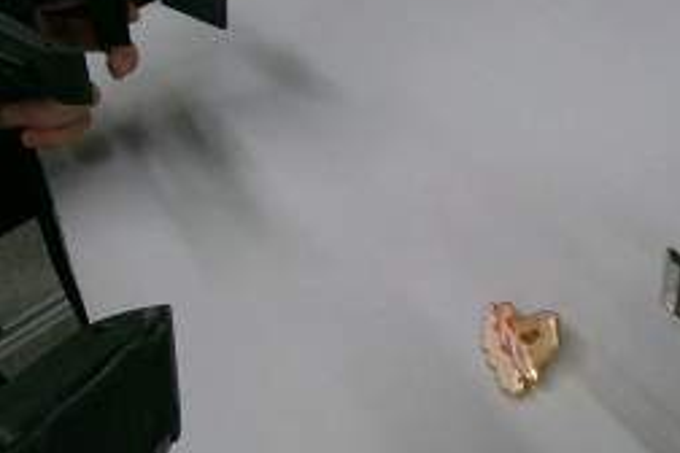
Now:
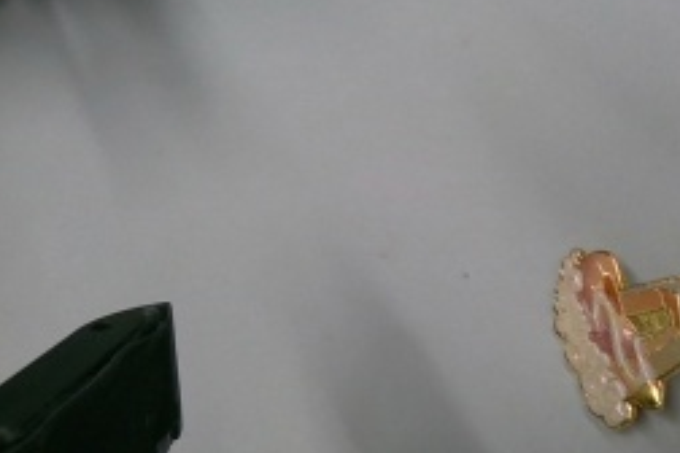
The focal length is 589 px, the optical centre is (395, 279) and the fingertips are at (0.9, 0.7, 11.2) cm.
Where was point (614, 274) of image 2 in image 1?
[512, 313]
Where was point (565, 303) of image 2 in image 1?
[486, 332]
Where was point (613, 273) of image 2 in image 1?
[511, 313]
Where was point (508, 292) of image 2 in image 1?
[455, 329]
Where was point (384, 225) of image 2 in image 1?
[381, 296]
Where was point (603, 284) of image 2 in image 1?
[506, 319]
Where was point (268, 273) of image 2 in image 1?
[306, 328]
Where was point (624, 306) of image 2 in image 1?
[517, 329]
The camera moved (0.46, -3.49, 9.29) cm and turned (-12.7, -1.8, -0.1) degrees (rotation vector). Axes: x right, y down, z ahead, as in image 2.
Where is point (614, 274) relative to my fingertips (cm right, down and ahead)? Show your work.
Match in image 1: (512, 313)
Lens distortion: small
Without the rotation = (512, 313) rotated by (12.7, 1.8, 0.1) degrees = (533, 182)
Disparity in y = 182 - 274 = -92 px
Pixels from centre = 182 - 279 = -97 px
Depth = (focal length * move down - pixels from centre * move ahead) / disparity = (589 * (-3.49) - (-97) * 9.29) / (-92) = (-2055.61 - (-901.13)) / (-92) = -1154.48 / (-92) = 12.5 cm
Right of the camera = (x - centre x) * depth / focal length = (614 - 395) * 12.5 / 589 = 4.6 cm
Down from the camera = (y - centre y) * depth / focal length = (274 - 279) * 12.5 / 589 = -0.1 cm
Offset = (right, down, depth) - fingertips = (4.6, -0.1, 12.5) - (0.9, 0.7, 11.2) = (3.7, -0.8, 1.3) cm
Between the fingers? no
